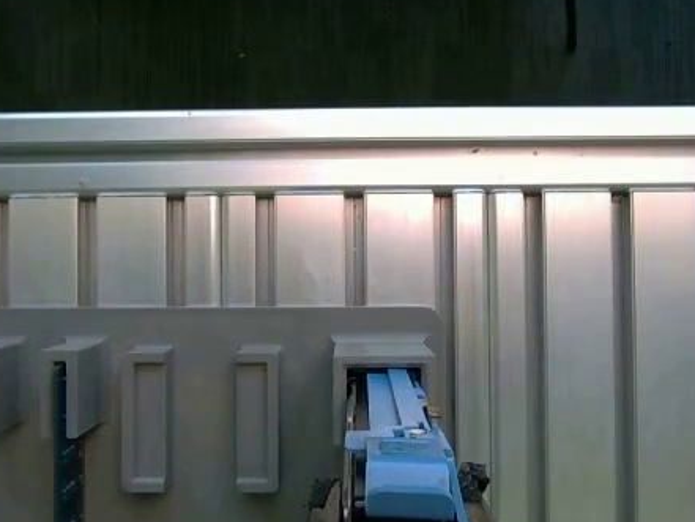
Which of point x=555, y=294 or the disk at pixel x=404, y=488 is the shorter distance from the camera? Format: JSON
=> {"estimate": "disk at pixel x=404, y=488"}
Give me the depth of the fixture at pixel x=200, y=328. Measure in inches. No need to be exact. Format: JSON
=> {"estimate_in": 11}
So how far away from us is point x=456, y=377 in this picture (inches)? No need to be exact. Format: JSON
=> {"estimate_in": 11}
